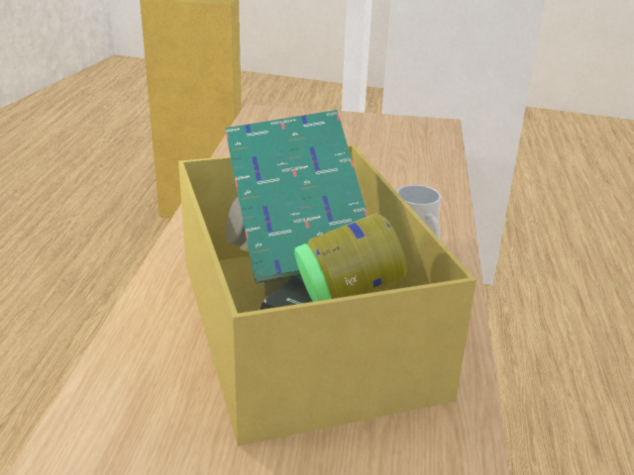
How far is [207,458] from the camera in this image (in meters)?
0.752

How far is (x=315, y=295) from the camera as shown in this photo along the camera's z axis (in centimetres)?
77.5

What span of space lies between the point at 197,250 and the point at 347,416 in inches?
11.08

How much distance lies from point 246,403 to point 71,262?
79.48 inches

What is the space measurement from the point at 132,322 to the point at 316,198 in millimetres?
301

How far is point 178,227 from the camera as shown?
1181 mm

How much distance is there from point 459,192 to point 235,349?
737 millimetres

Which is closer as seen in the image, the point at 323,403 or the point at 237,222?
the point at 323,403

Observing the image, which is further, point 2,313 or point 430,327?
point 2,313

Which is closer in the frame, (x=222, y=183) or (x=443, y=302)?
(x=443, y=302)

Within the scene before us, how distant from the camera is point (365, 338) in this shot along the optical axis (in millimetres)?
748

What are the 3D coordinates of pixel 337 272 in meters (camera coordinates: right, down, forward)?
(0.022, 0.037, 0.762)

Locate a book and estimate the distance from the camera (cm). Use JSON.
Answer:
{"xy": [292, 186], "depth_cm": 89.4}

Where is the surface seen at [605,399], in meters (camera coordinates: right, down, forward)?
(0.825, 0.463, 2.044)

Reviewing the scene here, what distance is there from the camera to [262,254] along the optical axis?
849mm

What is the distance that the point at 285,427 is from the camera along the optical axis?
776 millimetres

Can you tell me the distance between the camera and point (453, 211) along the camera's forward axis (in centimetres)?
126.0

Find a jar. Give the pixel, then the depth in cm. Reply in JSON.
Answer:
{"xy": [352, 259], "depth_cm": 76.5}

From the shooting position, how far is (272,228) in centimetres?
86.6
